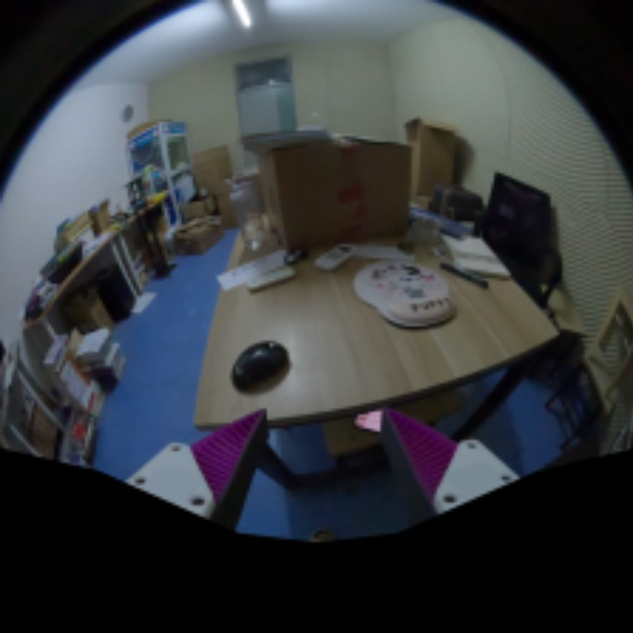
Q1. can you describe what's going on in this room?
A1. it's a cluttered workroom with a blue floor and a wood-topped table in the middle, holding a cardboard box, a mouse pad and some small items. the left side is lined with a messy desk and stacks of stuff, and there's a dark chair on the right. two gripper fingers with purple ridged pads show at the bottom.

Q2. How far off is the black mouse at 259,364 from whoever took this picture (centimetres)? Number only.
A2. 37.8

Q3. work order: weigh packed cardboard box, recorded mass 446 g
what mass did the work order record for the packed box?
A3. the work order recorded 446 g.

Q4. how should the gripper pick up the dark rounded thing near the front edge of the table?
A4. close the fingers gently around its sides and lift straight up, since its top is smooth and curved.

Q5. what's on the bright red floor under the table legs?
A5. the floor is blue, not red

